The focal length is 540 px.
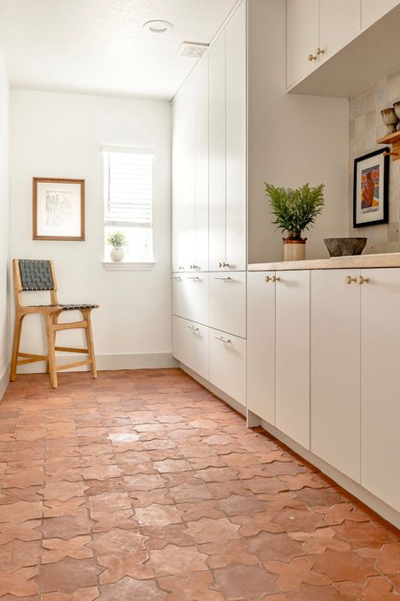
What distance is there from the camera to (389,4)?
6.72 feet

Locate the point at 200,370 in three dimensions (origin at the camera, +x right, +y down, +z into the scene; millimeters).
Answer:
(4, 508, 3973)

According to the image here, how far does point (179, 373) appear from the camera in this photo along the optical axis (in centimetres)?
469

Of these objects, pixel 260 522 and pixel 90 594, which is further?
pixel 260 522

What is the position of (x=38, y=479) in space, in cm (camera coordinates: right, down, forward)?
(-66, 72, 224)

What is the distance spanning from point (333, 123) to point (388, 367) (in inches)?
73.1

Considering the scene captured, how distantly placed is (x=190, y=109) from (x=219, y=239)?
136cm

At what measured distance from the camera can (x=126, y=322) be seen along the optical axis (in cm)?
496

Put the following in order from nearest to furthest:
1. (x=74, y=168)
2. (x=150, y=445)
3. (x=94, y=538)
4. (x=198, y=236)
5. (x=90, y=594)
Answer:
(x=90, y=594) → (x=94, y=538) → (x=150, y=445) → (x=198, y=236) → (x=74, y=168)

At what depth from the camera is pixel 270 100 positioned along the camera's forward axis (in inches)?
117

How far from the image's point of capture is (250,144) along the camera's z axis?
2.94 meters

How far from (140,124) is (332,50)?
2.74 metres

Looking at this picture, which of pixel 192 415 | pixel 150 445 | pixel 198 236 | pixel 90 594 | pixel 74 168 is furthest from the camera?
pixel 74 168

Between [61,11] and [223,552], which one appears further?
[61,11]

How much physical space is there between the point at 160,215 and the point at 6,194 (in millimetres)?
1366

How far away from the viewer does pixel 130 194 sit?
4.97 m

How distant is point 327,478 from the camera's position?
2223 millimetres

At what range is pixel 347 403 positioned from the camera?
6.39ft

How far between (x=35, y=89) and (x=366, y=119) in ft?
9.91

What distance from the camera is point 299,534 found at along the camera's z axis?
176 centimetres

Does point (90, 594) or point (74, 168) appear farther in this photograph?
point (74, 168)

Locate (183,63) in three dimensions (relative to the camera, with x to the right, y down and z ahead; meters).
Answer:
(-0.13, -1.78, 4.03)

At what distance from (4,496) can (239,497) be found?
2.88 feet
